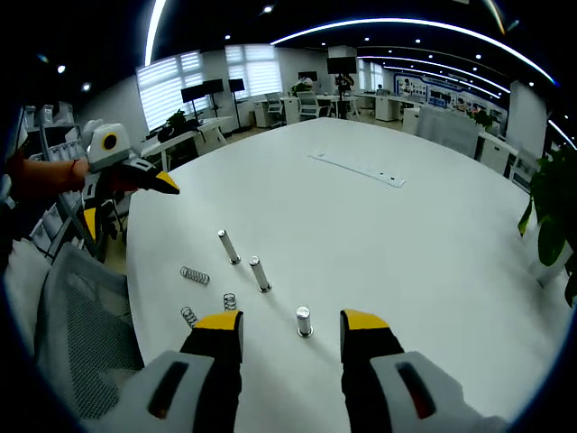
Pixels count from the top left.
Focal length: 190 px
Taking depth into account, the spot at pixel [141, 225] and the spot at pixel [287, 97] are 407.1 cm apart.
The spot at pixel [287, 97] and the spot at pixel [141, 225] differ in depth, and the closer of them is the spot at pixel [141, 225].
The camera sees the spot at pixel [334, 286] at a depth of 22.9 cm.
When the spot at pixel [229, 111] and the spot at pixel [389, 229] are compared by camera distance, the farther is the spot at pixel [229, 111].
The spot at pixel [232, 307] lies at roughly 21.3 cm from the camera.
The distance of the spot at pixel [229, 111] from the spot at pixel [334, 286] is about 503.4 cm.
